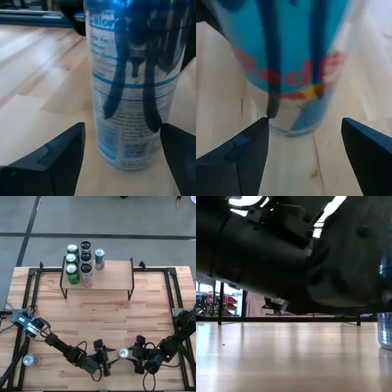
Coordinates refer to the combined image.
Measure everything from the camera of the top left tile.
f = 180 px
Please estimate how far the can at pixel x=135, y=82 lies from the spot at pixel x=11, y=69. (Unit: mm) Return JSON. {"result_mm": 244}
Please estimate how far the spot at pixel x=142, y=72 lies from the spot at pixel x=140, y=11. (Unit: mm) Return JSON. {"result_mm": 26}
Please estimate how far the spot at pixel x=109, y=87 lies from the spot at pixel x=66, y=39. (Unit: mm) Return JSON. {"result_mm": 313}
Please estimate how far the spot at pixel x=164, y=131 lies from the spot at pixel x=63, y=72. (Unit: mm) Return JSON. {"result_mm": 192}
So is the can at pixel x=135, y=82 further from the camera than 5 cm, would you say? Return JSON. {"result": true}
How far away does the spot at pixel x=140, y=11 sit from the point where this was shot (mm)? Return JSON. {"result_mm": 67}
